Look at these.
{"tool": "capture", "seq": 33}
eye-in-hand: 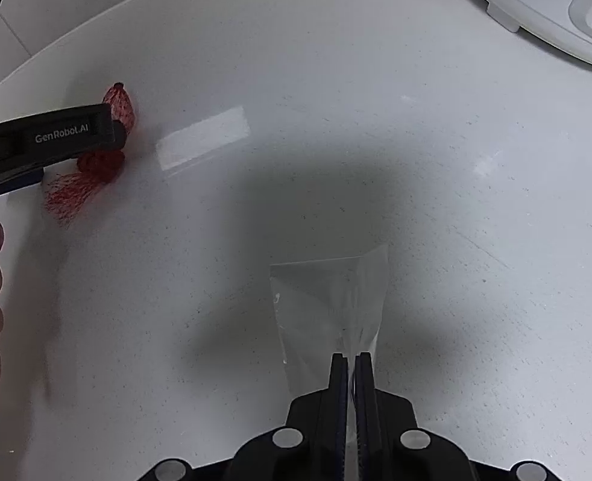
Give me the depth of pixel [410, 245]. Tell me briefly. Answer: Pixel [410, 245] sits 7.2in from the camera.
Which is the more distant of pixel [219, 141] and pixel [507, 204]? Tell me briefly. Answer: Comparing pixel [219, 141] with pixel [507, 204], the object at greater depth is pixel [219, 141].
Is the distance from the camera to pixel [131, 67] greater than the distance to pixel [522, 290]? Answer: Yes.
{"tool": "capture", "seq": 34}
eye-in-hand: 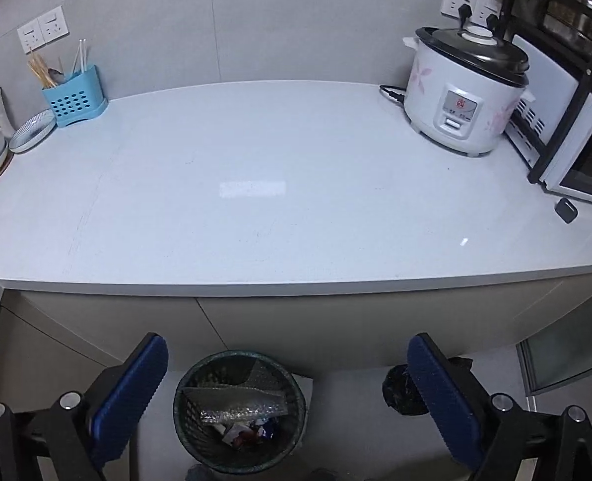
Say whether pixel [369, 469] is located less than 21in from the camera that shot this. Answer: No.
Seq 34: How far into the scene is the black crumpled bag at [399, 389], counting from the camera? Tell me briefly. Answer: Along the camera's viewing axis, the black crumpled bag at [399, 389] is 39.1in out.
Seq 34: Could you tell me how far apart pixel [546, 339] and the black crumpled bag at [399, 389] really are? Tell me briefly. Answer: A string stretched from pixel [546, 339] to the black crumpled bag at [399, 389] would measure 29.9in.
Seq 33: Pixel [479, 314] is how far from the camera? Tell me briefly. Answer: Pixel [479, 314] lies at roughly 6.6in from the camera.
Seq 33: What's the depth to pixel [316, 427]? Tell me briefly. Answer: The camera sees pixel [316, 427] at a depth of 3.2in.
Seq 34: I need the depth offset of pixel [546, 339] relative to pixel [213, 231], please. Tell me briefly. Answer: With pixel [213, 231] set to zero depth, pixel [546, 339] sits at 21.9in.
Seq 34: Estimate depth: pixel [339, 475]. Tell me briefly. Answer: The camera sees pixel [339, 475] at a depth of 33.9in.
